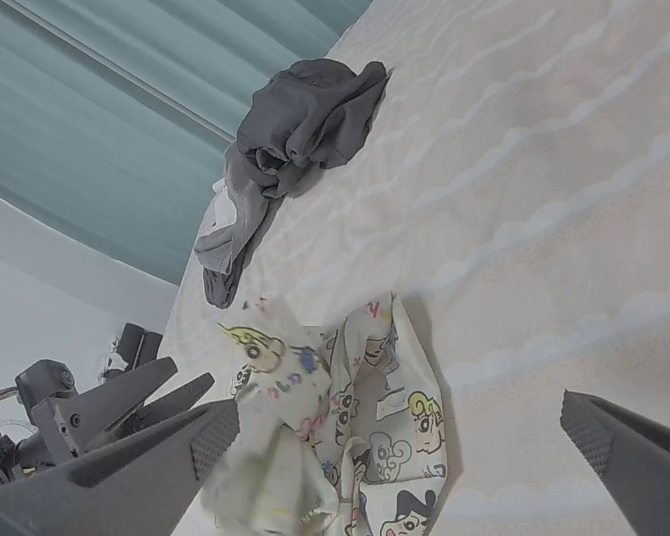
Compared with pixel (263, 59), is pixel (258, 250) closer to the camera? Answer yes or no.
Yes

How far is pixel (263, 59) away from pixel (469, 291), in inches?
61.0

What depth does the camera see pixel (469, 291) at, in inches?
8.7

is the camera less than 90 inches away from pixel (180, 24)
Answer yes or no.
Yes

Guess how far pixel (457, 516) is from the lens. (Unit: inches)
6.6

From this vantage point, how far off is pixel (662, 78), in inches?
5.5

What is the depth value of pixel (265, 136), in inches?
19.8

